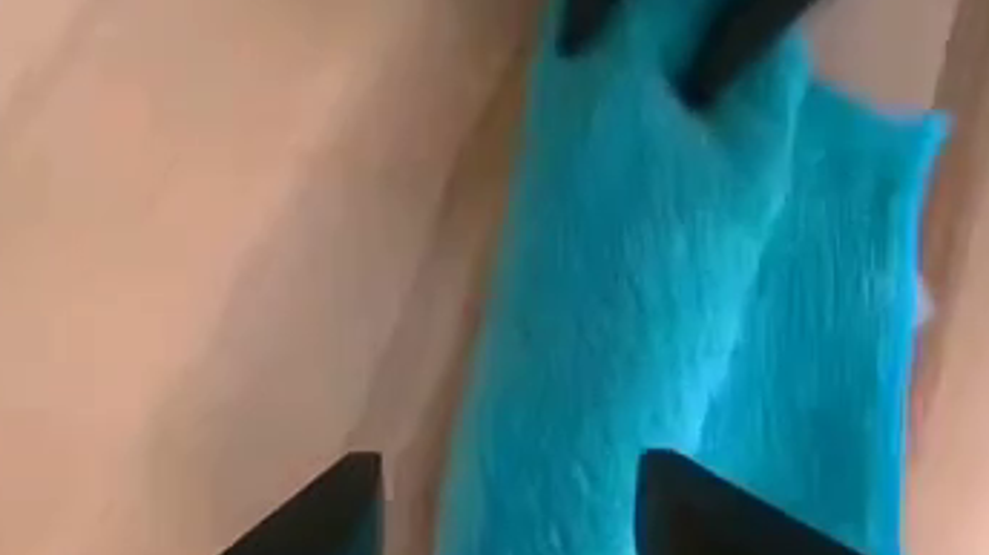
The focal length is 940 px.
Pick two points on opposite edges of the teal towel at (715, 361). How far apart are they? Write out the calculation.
Physical span ≈ 9.2 cm
Edges: (489, 313), (905, 402)
Span in the image = √((905 − 489)² + (402 − 313)²) = 425 px
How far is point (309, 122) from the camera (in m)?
0.193
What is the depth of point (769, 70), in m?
0.210
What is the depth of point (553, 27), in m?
0.213
